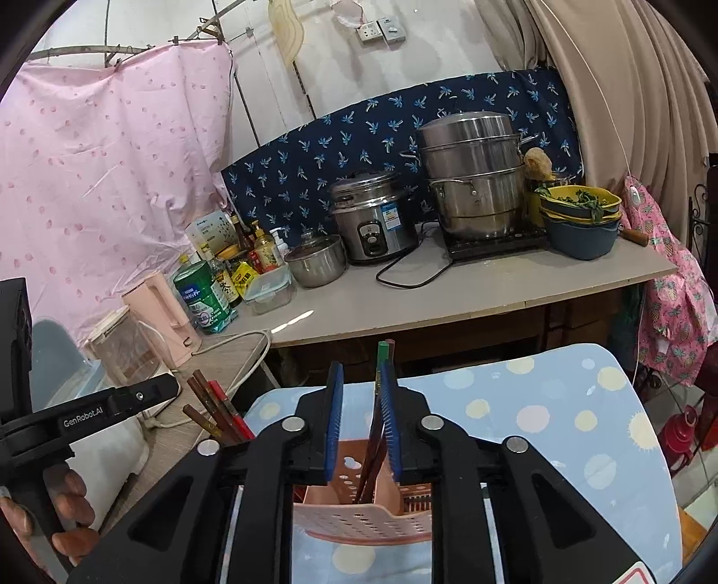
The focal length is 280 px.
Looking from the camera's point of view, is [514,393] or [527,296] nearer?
[514,393]

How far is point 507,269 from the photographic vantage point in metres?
0.589

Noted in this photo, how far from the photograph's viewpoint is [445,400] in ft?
1.270

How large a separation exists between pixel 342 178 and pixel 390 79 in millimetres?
469

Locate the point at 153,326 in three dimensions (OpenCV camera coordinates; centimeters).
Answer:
(-50.8, 6.1, 54.2)

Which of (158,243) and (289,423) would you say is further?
(158,243)

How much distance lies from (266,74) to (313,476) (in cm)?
136.5

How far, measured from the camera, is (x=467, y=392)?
1.261 feet

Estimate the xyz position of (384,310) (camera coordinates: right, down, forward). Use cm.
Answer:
(5.1, 1.8, 60.8)

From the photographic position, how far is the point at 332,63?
815mm

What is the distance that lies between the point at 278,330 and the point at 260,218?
27.05 inches

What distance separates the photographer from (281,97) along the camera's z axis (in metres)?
0.916

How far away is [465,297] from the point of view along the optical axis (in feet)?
1.800

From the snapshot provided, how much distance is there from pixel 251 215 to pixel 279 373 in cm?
74.9

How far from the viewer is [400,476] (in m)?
0.062

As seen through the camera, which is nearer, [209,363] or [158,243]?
[209,363]

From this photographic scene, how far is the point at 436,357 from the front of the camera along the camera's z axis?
2.340 ft
